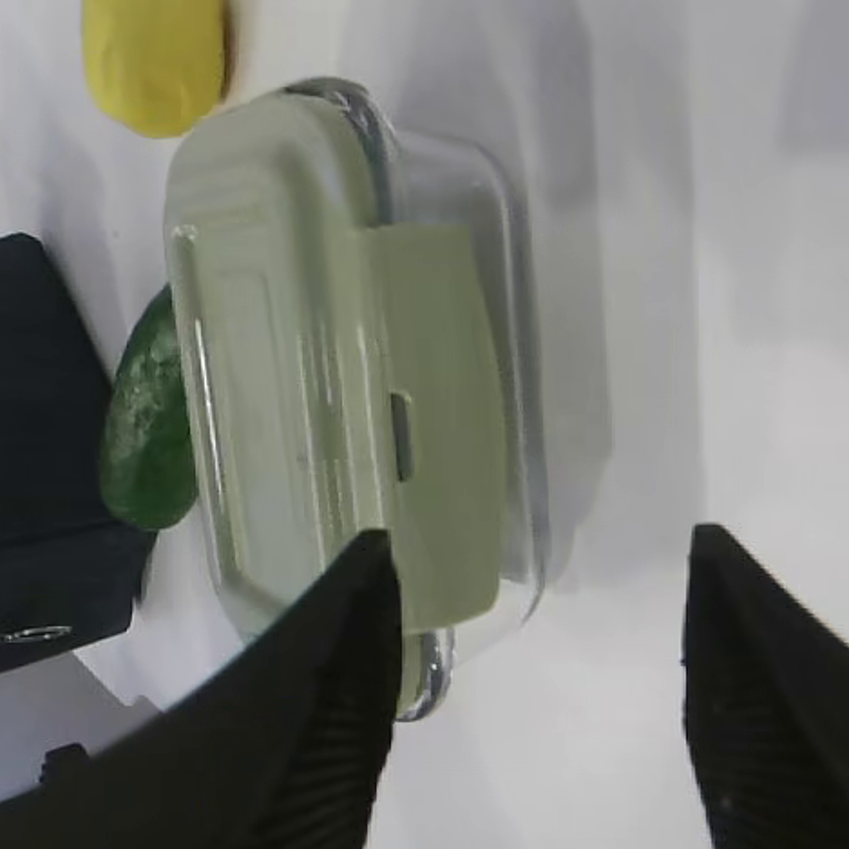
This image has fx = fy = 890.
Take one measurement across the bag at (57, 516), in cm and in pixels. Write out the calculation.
Real size: about 21.9 cm
Endpoints: (57, 272), (57, 656)
Apparent size = 656 - 272 = 384 px
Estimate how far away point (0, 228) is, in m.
0.655
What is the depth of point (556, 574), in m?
0.229
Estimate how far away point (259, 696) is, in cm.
7.8
